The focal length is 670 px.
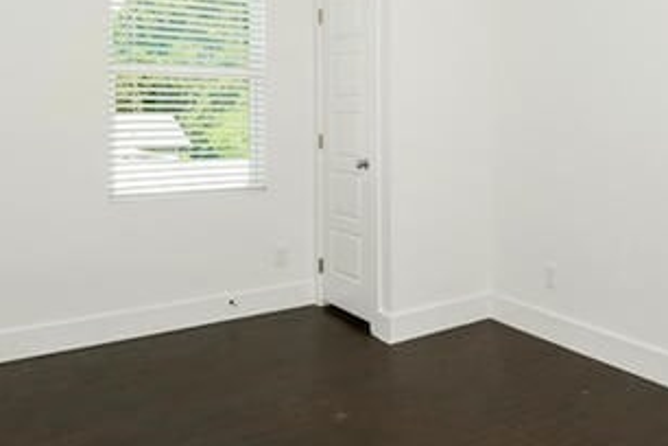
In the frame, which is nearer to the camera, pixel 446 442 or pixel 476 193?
pixel 446 442

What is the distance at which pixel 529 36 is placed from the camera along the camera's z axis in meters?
3.61

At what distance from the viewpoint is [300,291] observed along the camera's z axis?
4525mm

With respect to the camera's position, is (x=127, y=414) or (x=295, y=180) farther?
(x=295, y=180)

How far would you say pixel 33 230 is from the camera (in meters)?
3.79

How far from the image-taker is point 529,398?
2.98 meters

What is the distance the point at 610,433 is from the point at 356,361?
133 centimetres

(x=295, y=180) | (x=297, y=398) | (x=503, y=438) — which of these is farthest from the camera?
(x=295, y=180)

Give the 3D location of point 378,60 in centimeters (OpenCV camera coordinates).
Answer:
(26, -91, 369)

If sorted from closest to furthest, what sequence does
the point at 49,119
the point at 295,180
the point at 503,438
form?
the point at 503,438, the point at 49,119, the point at 295,180

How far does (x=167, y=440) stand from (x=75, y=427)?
42cm

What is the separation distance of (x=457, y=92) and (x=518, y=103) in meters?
0.37

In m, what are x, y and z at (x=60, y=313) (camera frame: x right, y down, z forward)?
(-1.38, 0.44, 3.91)

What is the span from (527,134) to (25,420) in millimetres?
2714

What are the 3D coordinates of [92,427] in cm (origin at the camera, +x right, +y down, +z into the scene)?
(-92, 78, 303)

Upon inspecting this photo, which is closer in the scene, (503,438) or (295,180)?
(503,438)

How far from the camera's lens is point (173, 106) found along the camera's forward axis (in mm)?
4018

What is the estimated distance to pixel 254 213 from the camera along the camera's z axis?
4.32 metres

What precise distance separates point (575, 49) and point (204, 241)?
2415 millimetres

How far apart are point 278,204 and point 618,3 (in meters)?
2.40

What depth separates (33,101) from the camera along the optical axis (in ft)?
12.1

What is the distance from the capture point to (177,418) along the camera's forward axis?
9.99 ft

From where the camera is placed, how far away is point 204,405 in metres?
3.16
